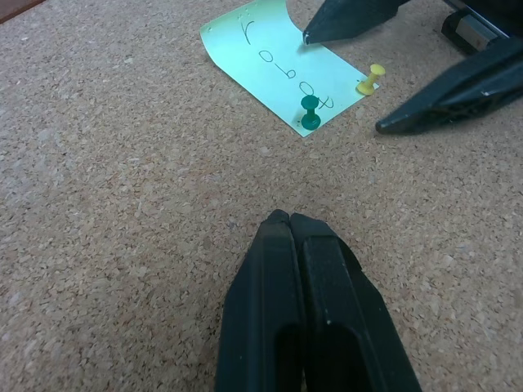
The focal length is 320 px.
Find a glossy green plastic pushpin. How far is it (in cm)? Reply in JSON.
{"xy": [311, 120], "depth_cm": 12.9}
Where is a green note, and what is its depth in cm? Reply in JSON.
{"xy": [255, 42], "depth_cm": 16.1}
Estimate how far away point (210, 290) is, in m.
0.10
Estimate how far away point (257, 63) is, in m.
0.15
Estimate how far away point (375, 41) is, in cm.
16.7
